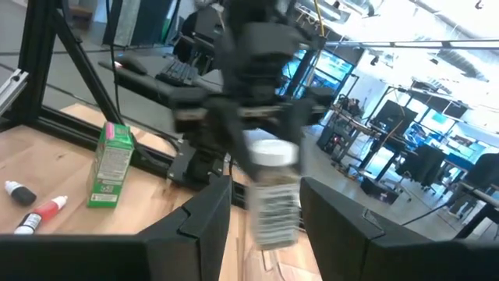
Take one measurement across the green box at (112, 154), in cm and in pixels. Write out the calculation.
True span ≈ 13.5 cm
Edges: (98, 207), (121, 125)
Span in the image = √((121 - 98)² + (207 - 125)²) = 85 px
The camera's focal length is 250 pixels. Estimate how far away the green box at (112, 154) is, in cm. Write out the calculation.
Depth = focal length · true span / span in the image = 250 · 13.5 / 85 = 39.7 cm
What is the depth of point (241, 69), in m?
0.266
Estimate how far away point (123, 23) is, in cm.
461.4
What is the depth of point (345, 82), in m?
5.046
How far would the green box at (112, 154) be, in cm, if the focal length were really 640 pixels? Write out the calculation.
Depth = focal length · true span / span in the image = 640 · 13.5 / 85 = 101.6 cm
